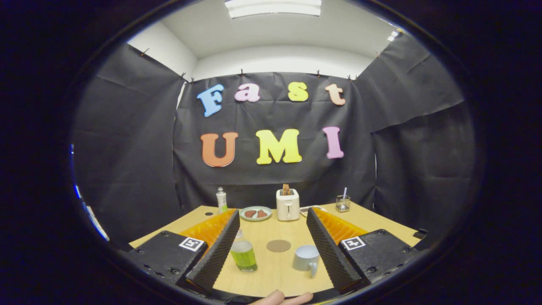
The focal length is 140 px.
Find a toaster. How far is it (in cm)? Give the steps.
Pixel: (287, 204)
Edges: (276, 205), (299, 204)
Span in pixels = √((299 − 276)² + (205 − 204)²) = 23 px
Actual span ≈ 12.0 cm
Distance from the camera = focal length × actual span / span in pixels = 140 × 12.0 / 23 = 73.0 cm
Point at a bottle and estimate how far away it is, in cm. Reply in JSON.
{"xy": [244, 253], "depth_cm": 23.5}
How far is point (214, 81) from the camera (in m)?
1.087
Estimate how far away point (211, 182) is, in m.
0.949
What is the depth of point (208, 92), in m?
1.064
